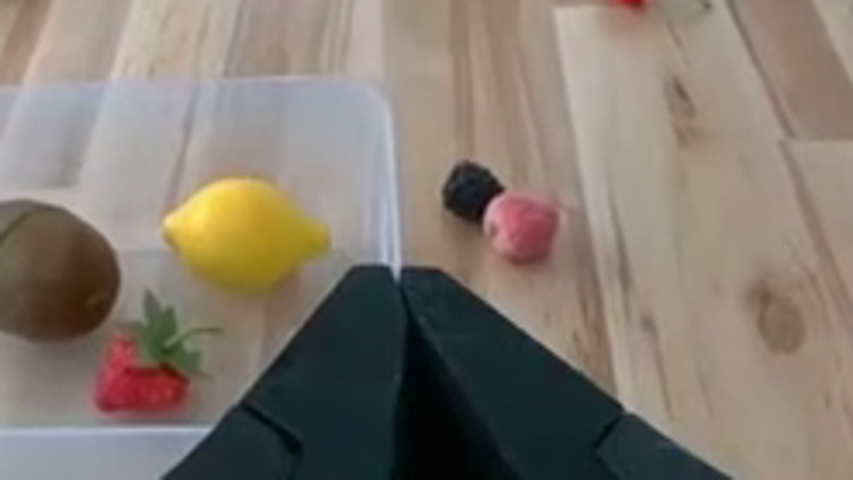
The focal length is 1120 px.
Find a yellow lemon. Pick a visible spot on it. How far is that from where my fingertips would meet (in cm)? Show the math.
Where the fingertips would meet: pixel (415, 326), depth ≈ 11.0 cm
Yellow lemon: pixel (246, 236), depth ≈ 42.4 cm
Forward = object depth - fingertip depth = 42.4 - 11.0 = 31.4 cm
Right of the fingertips ≈ -3.5 cm
Down from the fingertips ≈ 2.1 cm
Straight-line distance = √(forward² + right² + down²) = √(31.4² + (-3.5)² + 2.1²) = 31.7 cm
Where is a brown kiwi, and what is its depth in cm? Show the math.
Location: (32, 253)
Opposite edges: (7, 328), (66, 211)
Apparent size = √((66 - 7)² + (328 - 211)²) = 131 px
True size ≈ 4.7 cm
Distance from the camera = focal length · true size / apparent size = 1120 · 4.7 / 131 = 40.2 cm
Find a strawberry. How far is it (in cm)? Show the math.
Location: (153, 360)
Opposite edges: (111, 342), (189, 386)
Apparent size = √((189 - 111)² + (386 - 342)²) = 90 px
True size ≈ 3.4 cm
Distance from the camera = focal length · true size / apparent size = 1120 · 3.4 / 90 = 42.3 cm
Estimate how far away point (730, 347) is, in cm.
41.5
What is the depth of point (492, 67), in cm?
54.0
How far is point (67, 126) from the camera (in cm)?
51.6
